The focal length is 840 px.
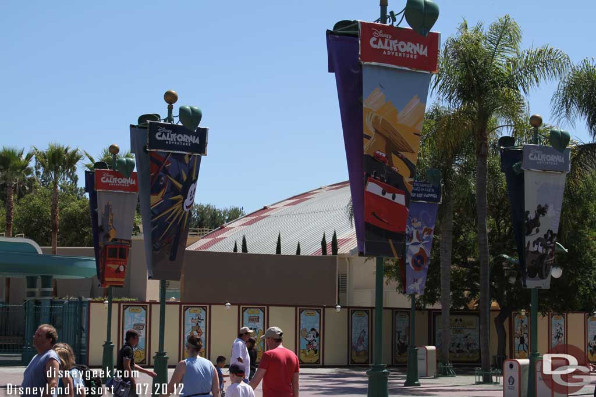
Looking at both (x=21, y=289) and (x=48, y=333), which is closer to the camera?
(x=48, y=333)

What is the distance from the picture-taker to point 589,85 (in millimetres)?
26203

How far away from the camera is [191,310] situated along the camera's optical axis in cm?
3077

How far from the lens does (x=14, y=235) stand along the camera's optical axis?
68.8m

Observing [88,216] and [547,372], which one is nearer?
[547,372]

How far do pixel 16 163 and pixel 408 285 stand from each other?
30801 mm

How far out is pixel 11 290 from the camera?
52031 mm

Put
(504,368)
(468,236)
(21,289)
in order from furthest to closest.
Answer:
(21,289) → (468,236) → (504,368)

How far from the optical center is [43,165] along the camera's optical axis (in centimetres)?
4559

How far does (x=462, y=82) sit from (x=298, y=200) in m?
50.2

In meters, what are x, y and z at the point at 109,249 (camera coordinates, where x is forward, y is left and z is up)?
(23.05, 5.16, -1.40)

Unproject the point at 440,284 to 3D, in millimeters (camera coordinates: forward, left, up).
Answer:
(30750, -5205, -3138)

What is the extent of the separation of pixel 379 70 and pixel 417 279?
1241 centimetres

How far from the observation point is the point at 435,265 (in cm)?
3475

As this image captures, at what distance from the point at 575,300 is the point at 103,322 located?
18711 mm

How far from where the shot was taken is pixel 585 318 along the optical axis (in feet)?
119

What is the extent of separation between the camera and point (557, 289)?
3416 cm

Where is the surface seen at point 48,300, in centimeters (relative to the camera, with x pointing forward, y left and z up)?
(3011, 890, -363)

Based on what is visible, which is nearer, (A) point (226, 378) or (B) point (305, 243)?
(A) point (226, 378)

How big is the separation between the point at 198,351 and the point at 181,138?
8.14m

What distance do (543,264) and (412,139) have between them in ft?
22.2

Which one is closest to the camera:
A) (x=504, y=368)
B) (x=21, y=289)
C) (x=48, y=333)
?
(x=48, y=333)

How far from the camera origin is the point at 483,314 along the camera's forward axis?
2606 cm
